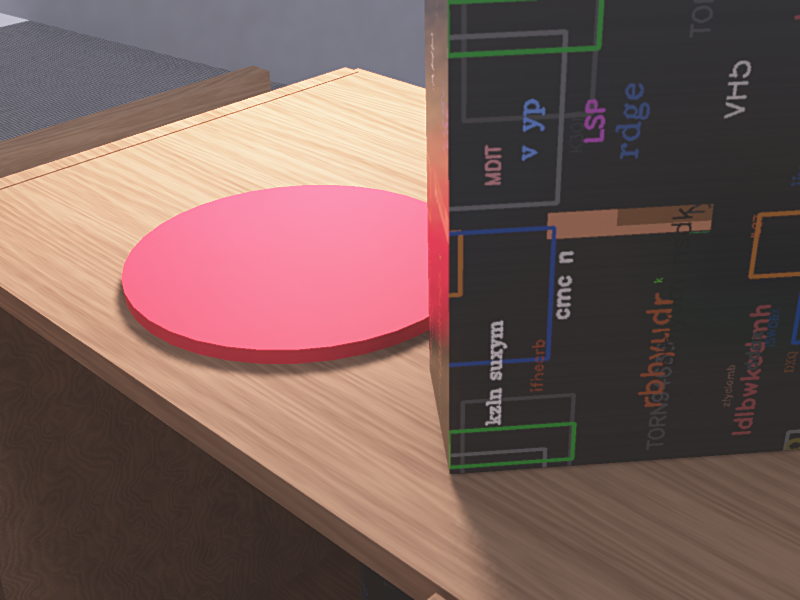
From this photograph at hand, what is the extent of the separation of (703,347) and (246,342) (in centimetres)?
10.8

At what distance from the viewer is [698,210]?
0.201m

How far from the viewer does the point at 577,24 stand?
0.182 meters

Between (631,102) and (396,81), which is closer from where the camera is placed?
(631,102)

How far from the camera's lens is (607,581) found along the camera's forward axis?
20.0 cm

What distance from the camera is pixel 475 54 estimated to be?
0.601 feet

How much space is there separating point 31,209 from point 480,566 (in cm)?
20.6

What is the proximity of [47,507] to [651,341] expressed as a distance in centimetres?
28.0

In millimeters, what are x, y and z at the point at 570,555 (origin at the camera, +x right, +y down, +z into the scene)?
(31, 47, 206)

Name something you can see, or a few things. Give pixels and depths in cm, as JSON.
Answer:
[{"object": "coaster", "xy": [285, 275], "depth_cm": 29.5}]

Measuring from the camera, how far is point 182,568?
48.0 centimetres

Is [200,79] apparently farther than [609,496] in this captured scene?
Yes

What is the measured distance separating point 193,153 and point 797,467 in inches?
9.19

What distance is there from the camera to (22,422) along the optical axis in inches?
15.58

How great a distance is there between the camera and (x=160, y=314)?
0.914ft

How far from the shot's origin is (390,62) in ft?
12.163

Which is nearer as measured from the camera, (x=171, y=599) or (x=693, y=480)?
(x=693, y=480)

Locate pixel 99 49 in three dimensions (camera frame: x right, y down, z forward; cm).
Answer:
(-121.6, -101.3, 450.3)
